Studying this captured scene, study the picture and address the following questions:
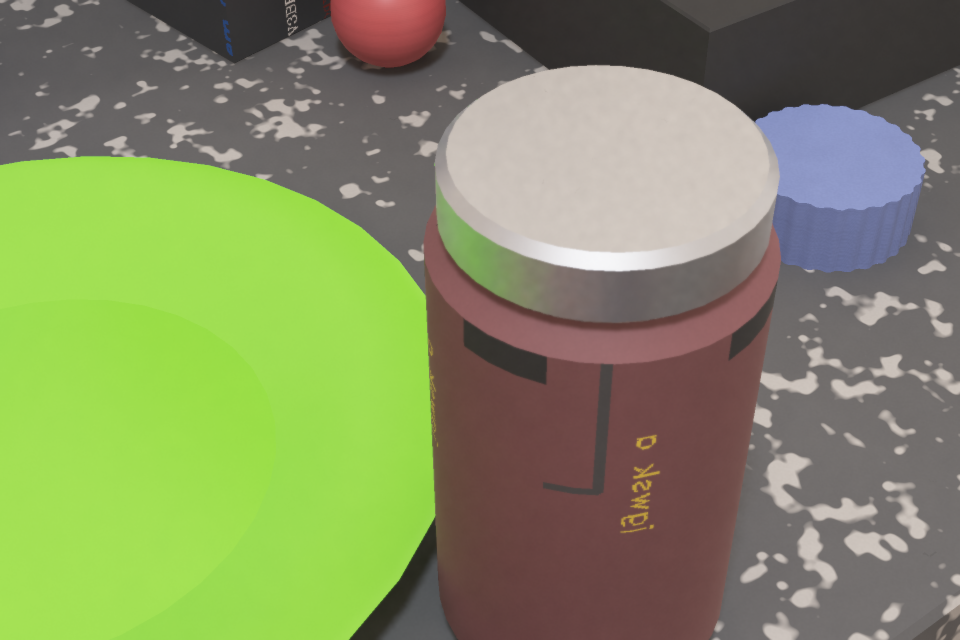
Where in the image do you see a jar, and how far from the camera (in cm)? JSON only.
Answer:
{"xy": [595, 352], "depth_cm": 23.6}

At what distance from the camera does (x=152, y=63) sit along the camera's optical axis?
503 mm

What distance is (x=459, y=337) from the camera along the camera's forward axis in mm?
249

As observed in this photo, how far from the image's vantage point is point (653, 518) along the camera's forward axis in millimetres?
264

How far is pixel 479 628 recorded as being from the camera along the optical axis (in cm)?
30.0

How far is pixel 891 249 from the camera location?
418 mm

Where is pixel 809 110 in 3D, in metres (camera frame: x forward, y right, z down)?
(0.437, 0.101, -0.064)

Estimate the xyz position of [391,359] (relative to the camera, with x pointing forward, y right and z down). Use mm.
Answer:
(365, -23, 10)

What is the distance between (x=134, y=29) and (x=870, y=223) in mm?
276

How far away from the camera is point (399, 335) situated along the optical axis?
37.0 cm

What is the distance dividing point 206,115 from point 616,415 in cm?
27.5

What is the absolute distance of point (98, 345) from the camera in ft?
1.273

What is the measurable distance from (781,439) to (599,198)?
15.0 cm

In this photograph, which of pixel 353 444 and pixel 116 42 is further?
pixel 116 42

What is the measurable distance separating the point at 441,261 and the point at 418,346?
0.375ft

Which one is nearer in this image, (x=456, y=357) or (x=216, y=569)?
(x=456, y=357)

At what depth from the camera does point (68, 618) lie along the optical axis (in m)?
0.321
